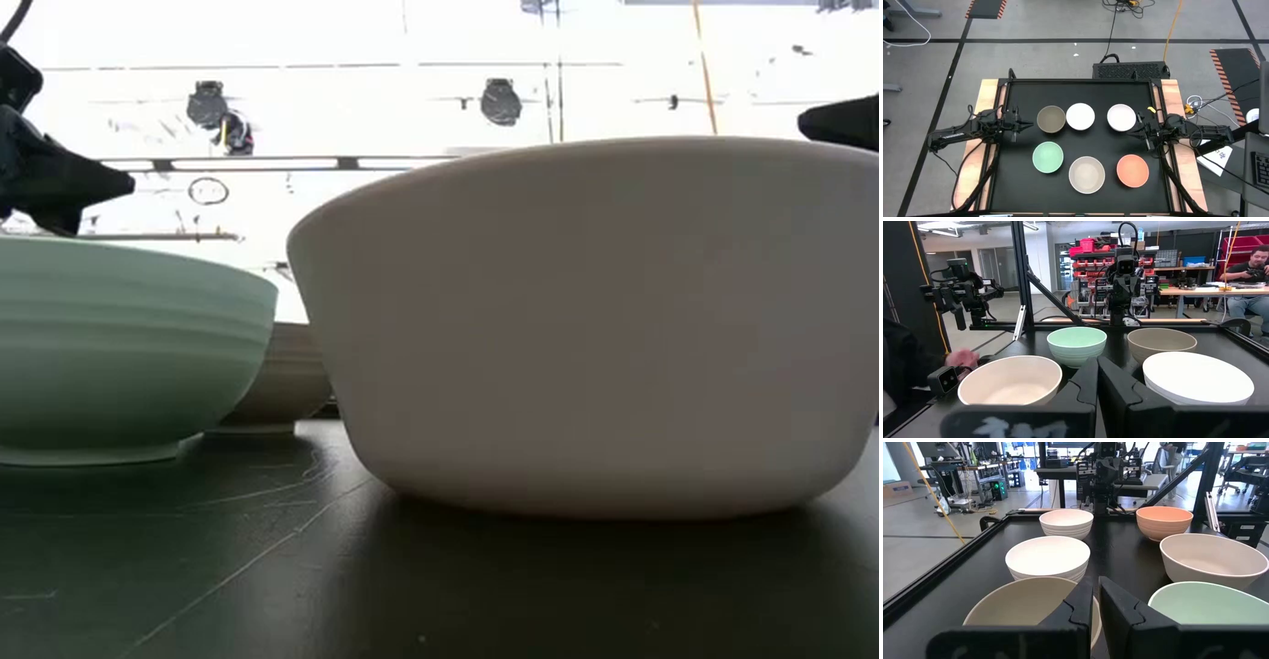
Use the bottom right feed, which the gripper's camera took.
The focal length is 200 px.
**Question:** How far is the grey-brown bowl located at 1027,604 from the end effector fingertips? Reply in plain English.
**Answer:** The separation between the fingertips and the grey-brown bowl located at 1027,604 measures 0.203 m.

